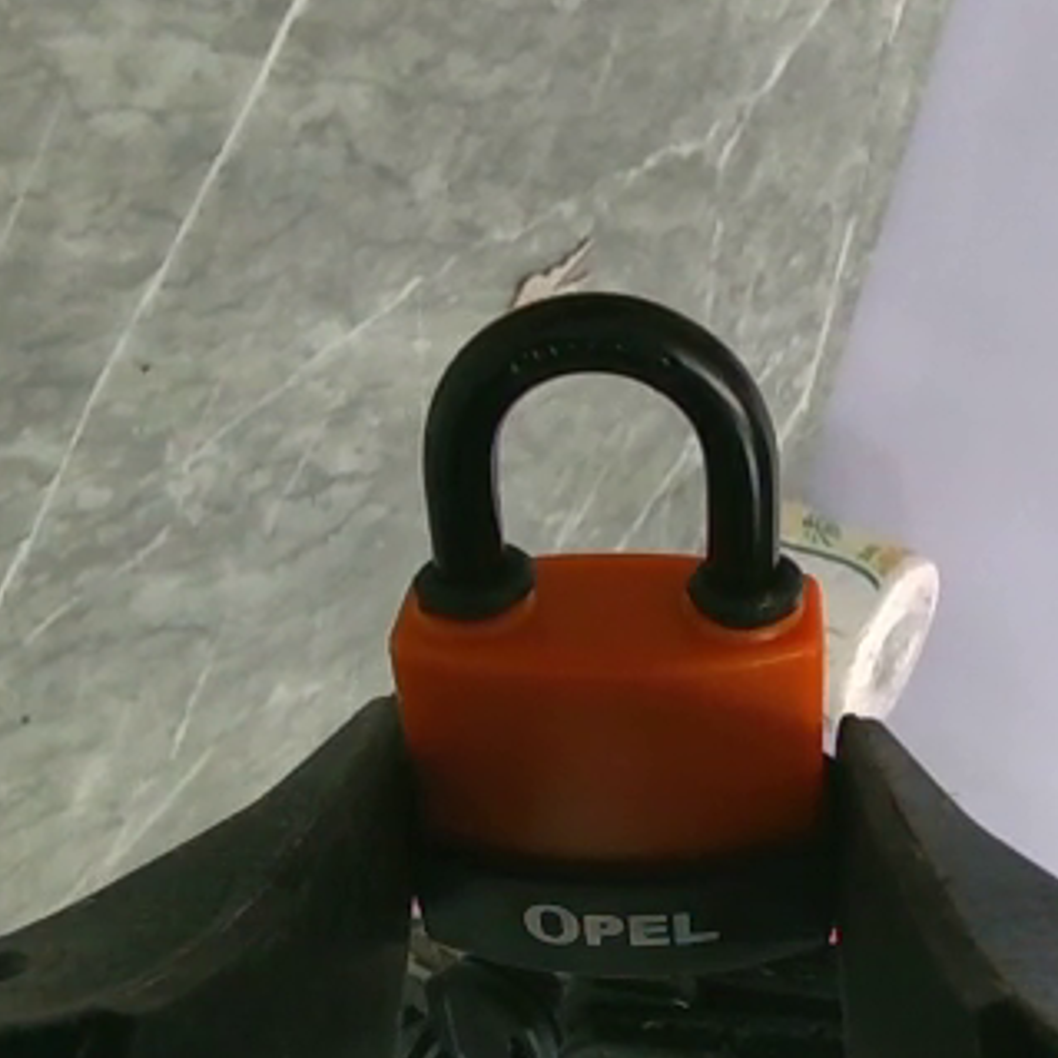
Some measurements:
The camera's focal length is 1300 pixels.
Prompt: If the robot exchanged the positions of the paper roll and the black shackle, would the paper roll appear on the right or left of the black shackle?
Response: left

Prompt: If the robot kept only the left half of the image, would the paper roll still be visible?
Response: no

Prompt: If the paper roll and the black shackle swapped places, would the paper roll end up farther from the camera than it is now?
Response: no

